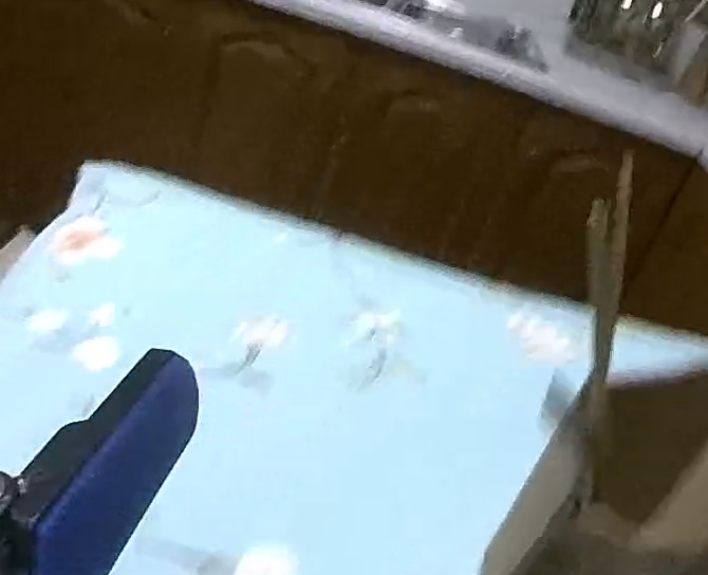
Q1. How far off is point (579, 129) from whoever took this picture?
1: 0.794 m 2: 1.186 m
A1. 2

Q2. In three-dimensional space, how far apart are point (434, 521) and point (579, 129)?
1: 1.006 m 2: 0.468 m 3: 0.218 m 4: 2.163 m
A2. 1

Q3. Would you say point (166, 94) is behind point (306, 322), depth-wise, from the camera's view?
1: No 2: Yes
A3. 2

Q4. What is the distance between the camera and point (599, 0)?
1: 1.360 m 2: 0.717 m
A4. 1

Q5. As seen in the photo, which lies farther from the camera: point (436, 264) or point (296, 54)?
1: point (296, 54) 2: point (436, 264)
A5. 2

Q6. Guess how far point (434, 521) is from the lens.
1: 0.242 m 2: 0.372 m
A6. 2

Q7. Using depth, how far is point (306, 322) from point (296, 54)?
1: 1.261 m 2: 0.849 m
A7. 2

